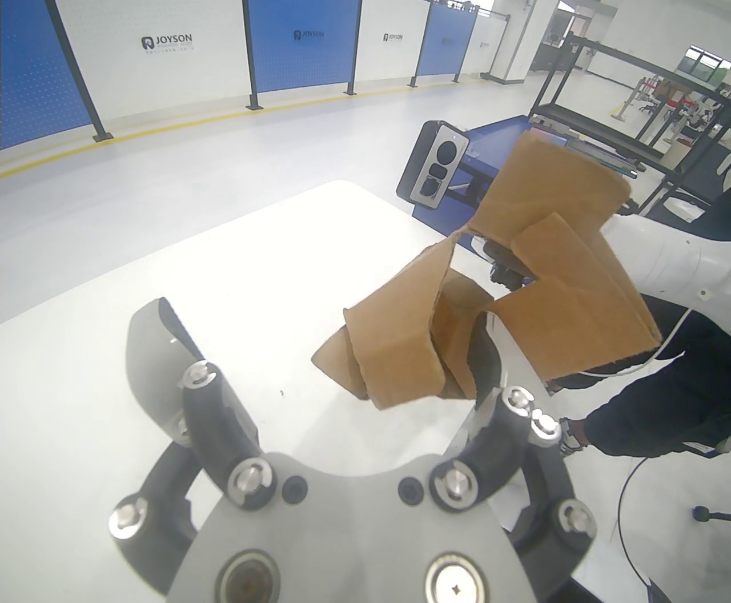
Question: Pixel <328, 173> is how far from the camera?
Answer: 217 centimeters.

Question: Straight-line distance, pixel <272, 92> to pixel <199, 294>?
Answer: 341 centimeters.

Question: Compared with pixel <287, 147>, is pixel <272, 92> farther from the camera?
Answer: Yep.

